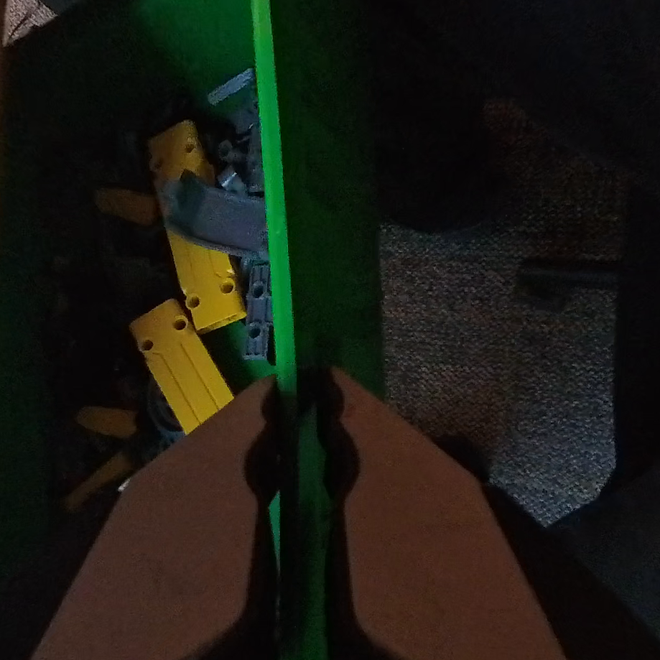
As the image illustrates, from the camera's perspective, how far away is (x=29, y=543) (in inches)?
8.12

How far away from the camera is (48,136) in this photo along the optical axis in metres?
0.242

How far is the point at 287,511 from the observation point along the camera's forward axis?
11.9 centimetres

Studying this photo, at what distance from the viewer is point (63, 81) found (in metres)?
0.229

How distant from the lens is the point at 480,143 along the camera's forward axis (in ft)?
2.089

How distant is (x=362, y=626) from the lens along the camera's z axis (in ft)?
0.218

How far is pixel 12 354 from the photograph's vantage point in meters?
0.217

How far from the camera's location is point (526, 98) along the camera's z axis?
24.4 cm

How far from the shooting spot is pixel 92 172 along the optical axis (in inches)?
9.67
